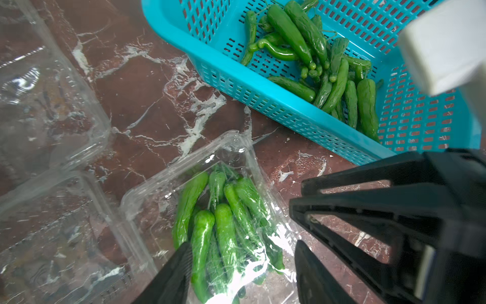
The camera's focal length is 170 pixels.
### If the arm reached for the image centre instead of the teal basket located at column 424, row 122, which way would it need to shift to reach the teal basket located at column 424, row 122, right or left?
Right

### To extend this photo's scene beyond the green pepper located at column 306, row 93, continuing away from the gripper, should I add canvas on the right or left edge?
Right

